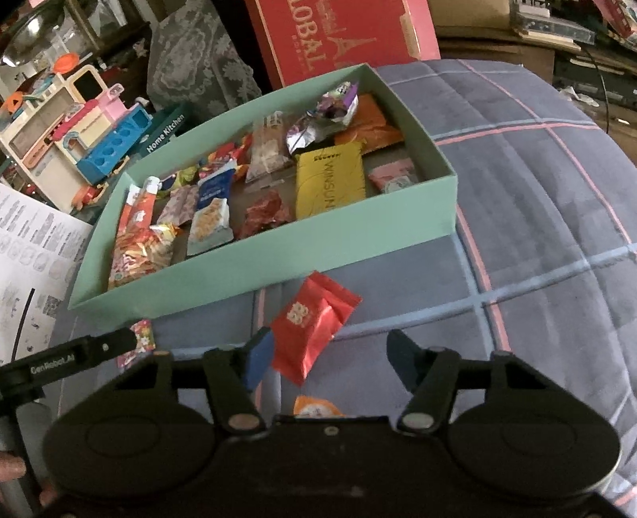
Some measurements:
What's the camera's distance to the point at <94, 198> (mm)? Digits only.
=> 619
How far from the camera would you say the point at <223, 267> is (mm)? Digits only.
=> 202
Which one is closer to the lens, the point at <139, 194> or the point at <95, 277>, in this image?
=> point at <95, 277>
